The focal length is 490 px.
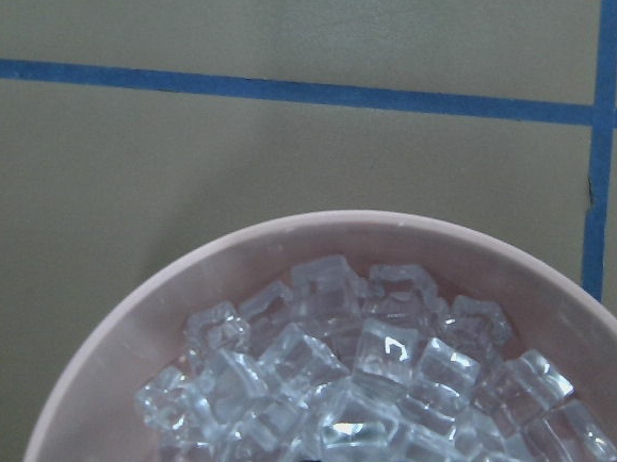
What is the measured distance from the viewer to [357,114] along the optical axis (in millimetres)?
240

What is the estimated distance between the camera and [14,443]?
243mm

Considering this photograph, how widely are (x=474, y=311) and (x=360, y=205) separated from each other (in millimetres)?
78

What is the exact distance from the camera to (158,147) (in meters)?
0.24

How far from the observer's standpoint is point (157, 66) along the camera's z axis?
0.25 metres

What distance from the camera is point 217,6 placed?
0.24 metres

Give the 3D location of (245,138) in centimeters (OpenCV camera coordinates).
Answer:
(-3.1, -4.5, 24.2)

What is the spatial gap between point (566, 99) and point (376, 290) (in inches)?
5.43

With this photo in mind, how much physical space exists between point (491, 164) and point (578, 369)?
0.10 metres

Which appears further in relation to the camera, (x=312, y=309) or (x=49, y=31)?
(x=49, y=31)

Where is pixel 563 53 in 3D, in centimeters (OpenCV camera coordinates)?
(12.3, -8.6, 23.6)

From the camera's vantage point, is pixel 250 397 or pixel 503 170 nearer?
pixel 250 397

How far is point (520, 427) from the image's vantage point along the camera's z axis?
178 mm

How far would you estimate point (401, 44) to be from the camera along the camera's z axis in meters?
0.24

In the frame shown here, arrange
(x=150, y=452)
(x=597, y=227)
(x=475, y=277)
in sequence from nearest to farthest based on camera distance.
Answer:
(x=475, y=277)
(x=150, y=452)
(x=597, y=227)

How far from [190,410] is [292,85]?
0.15 metres

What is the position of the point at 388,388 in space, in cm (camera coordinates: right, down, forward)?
(2.9, 5.7, 17.9)

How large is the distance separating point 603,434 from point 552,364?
27 millimetres

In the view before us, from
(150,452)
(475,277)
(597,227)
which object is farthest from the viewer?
(597,227)

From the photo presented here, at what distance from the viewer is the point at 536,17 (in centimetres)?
23.7

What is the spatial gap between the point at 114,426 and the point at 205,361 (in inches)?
1.50

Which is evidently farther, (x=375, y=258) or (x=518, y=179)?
(x=518, y=179)

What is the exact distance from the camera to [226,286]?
0.589 ft
